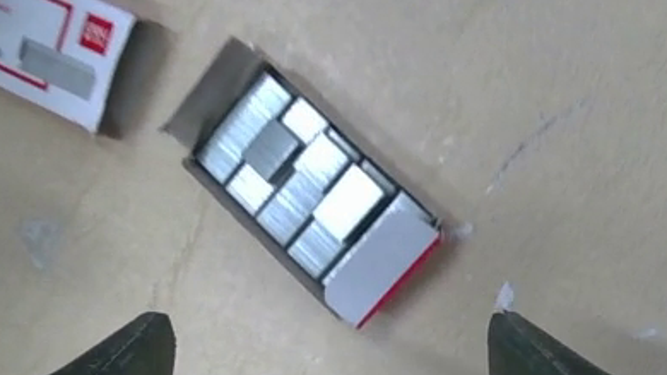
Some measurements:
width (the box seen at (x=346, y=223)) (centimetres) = 4.2
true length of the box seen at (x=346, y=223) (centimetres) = 8.7
